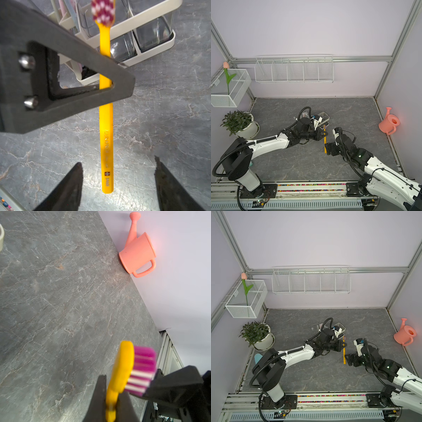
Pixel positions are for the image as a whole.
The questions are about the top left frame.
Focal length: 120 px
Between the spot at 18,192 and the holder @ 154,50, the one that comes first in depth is the holder @ 154,50.
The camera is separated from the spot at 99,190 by 21.6 centimetres.
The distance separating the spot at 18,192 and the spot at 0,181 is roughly 6.2 centimetres.
